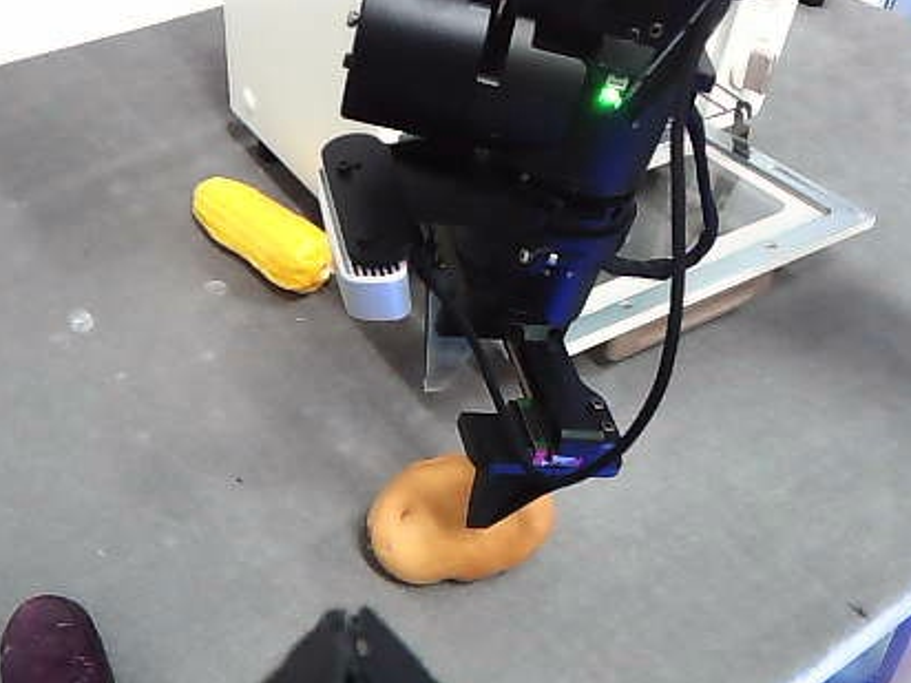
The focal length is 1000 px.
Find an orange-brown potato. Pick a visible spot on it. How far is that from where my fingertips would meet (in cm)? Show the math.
Where the fingertips would meet: pixel (356, 679), depth ≈ 12.3 cm
Orange-brown potato: pixel (423, 542), depth ≈ 48.7 cm
Ahead = object depth − fingertip depth = 48.7 − 12.3 = 36.4 cm
Right of the fingertips ≈ 3.6 cm
Down from the fingertips ≈ 2.1 cm
Total distance = √(ahead² + right² + down²) = √(36.4² + 3.6² + 2.1²) = 36.6 cm
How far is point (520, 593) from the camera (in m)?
0.51
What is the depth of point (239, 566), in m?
0.52
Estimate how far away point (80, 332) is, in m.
0.64
